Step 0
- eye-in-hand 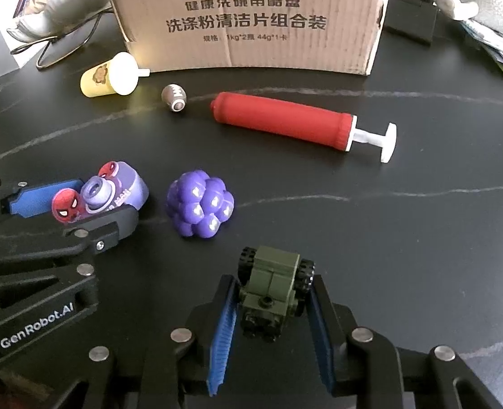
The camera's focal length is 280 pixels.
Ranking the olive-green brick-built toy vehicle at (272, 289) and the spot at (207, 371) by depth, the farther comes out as the olive-green brick-built toy vehicle at (272, 289).
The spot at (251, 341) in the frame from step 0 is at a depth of 12.9 centimetres.
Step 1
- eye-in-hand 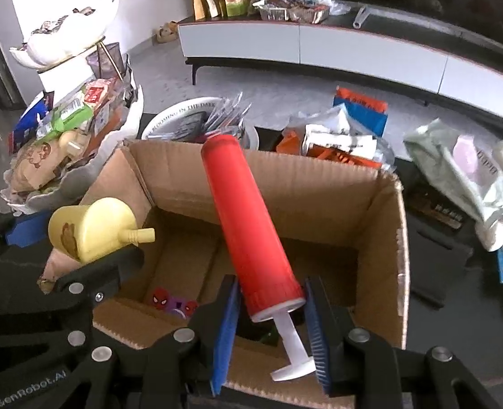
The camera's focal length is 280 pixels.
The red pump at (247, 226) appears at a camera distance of 12.2 centimetres.
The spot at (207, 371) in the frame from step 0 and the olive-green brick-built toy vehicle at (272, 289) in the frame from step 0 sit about 4.2 centimetres from each other.
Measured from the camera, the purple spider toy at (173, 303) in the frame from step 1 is 25.7 centimetres away.
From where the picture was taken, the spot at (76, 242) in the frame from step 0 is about 10.4 centimetres away.
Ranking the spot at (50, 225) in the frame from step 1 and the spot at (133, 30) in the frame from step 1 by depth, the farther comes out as the spot at (133, 30) in the frame from step 1.
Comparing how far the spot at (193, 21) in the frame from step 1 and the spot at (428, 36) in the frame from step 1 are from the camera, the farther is the spot at (193, 21) in the frame from step 1.
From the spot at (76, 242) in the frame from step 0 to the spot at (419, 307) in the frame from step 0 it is 17.7 centimetres.
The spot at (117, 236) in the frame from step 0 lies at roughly 13.5 centimetres from the camera.
